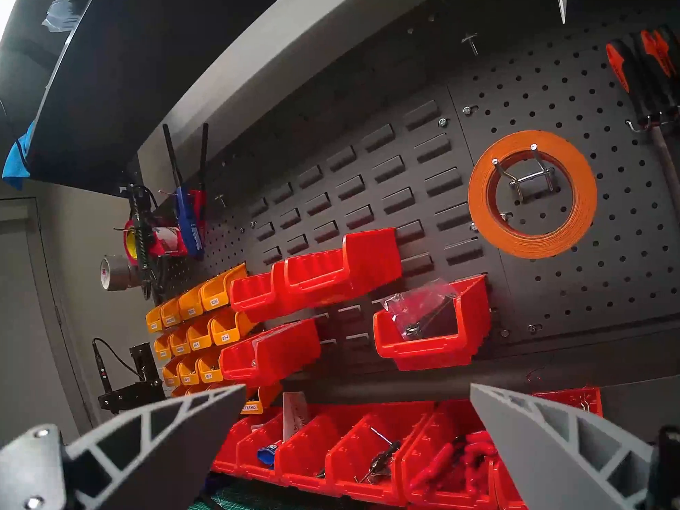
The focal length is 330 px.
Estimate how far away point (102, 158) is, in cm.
82.9
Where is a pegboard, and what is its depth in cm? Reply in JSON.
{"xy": [362, 150], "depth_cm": 51.5}
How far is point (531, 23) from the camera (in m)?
0.354
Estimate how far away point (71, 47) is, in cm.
43.3
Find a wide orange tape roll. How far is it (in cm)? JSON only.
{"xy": [515, 147], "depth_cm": 28.5}
